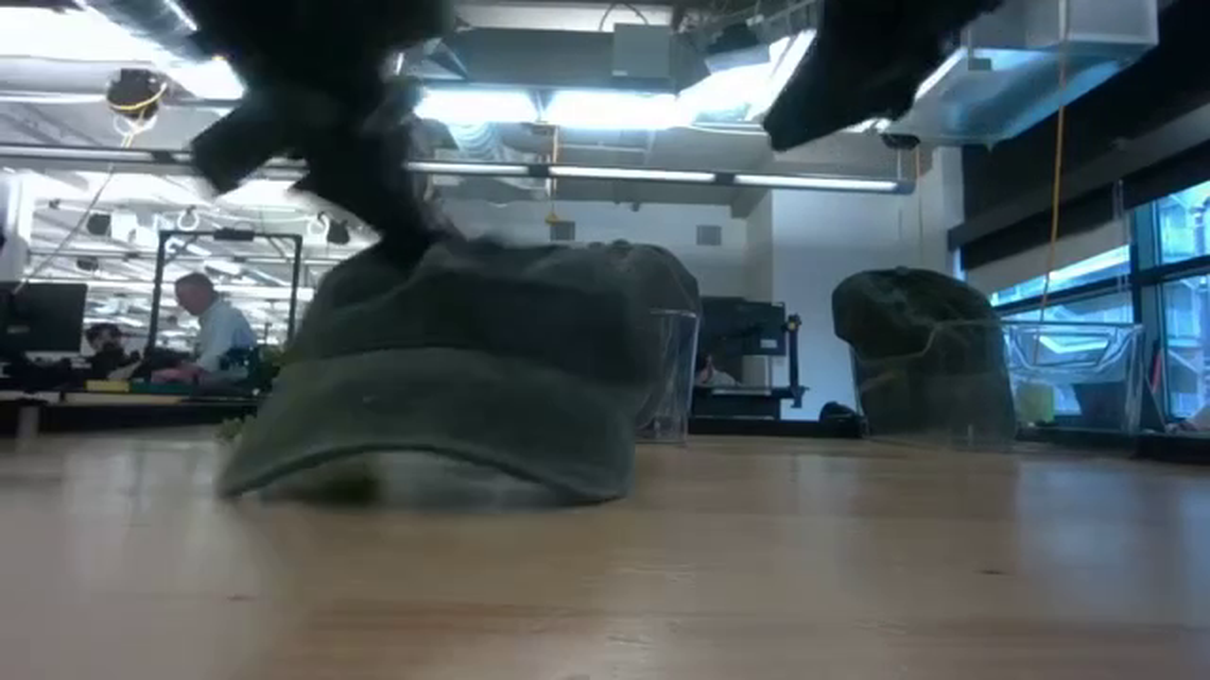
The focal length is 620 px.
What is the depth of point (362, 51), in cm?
28.7
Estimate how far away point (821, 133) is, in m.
0.39
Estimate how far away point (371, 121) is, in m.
0.33
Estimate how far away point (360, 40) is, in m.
0.28
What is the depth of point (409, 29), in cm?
28.4
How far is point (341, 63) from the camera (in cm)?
28.5
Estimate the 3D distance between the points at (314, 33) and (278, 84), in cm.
6.5
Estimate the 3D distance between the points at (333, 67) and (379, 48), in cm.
2.3
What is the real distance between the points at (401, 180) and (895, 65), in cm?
26.6
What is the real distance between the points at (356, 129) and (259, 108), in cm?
6.2
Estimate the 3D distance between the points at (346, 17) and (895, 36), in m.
0.26
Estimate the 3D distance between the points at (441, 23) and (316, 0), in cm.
5.5
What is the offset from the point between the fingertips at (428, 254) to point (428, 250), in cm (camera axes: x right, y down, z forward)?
0.2, -0.1, -0.7
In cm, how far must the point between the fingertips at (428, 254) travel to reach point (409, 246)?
1.3
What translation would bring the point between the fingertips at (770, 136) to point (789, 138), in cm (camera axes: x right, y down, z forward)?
1.6, -0.4, 1.5
